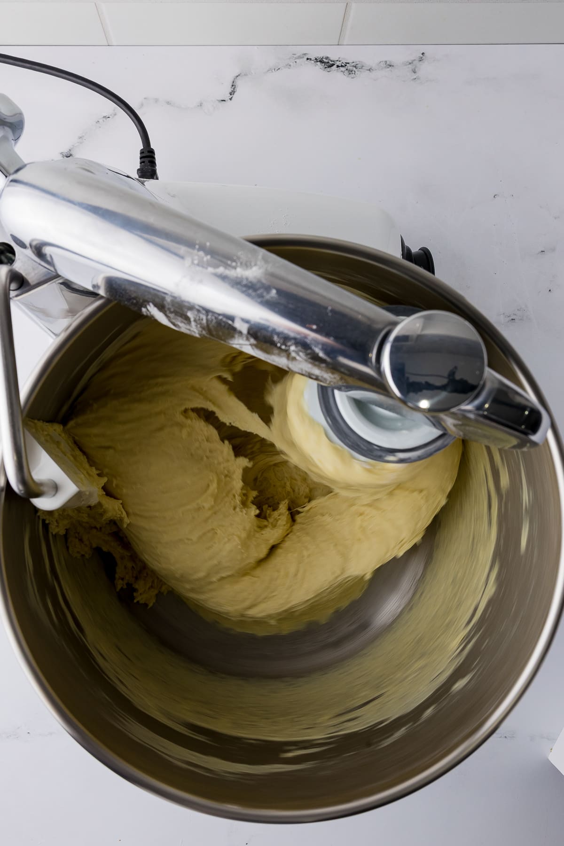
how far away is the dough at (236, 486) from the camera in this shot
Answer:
44.1 cm.
